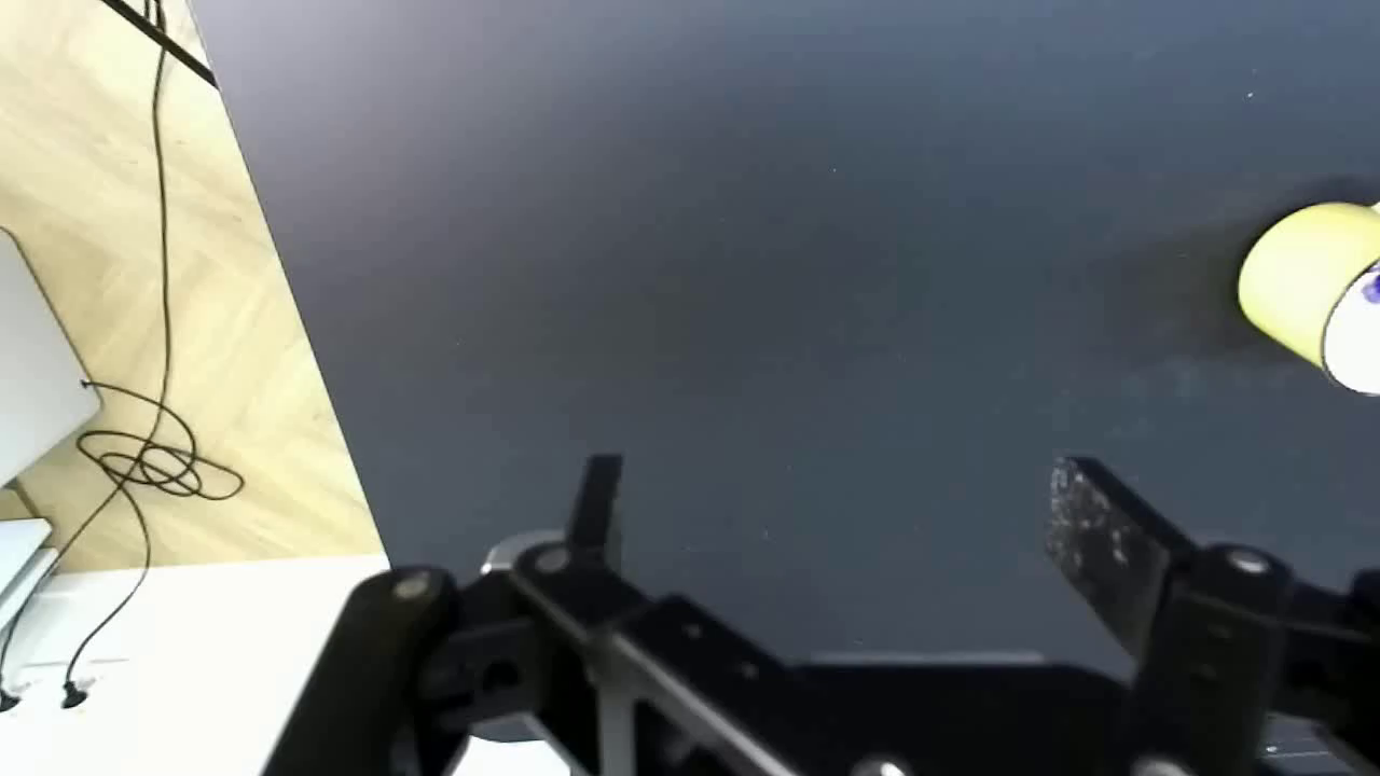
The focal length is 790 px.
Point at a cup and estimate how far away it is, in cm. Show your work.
Location: (1298, 276)
Edge pixels: (1308, 207), (1308, 361)
Size in the image = 361 − 207 = 154 px
True size ≈ 9.6 cm
Depth = focal length × true size ÷ size in the image = 790 × 9.6 ÷ 154 = 49.2 cm
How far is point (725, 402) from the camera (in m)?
0.546
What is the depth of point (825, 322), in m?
0.518
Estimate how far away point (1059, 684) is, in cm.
9.3
